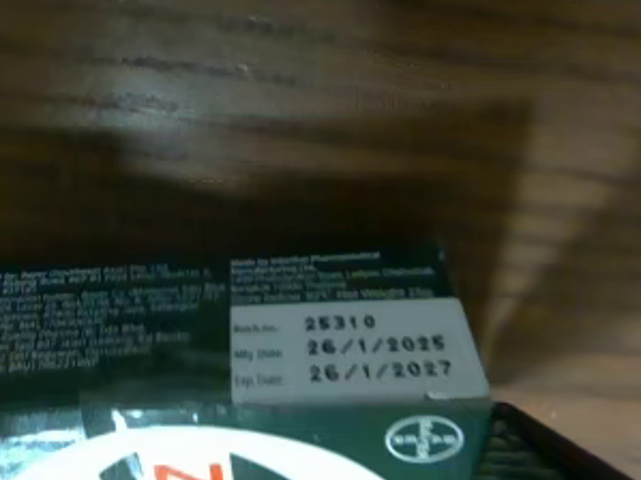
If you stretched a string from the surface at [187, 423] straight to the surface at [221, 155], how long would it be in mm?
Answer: Looks like 30 mm.
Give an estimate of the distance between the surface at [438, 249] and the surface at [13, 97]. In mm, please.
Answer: I'd say 54 mm.
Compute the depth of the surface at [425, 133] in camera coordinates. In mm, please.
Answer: Depth: 81 mm.
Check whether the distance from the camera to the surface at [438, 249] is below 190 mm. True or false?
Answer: True.
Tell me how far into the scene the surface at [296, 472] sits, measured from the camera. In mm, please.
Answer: About 78 mm from the camera.
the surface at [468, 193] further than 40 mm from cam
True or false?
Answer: True.
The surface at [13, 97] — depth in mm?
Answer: Depth: 73 mm.
